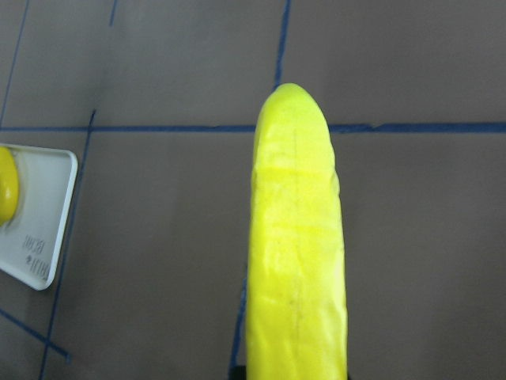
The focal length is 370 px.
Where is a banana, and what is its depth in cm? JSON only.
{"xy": [296, 312], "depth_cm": 10.8}
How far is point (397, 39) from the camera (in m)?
0.393
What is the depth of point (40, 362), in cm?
66.2
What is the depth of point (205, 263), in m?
0.489
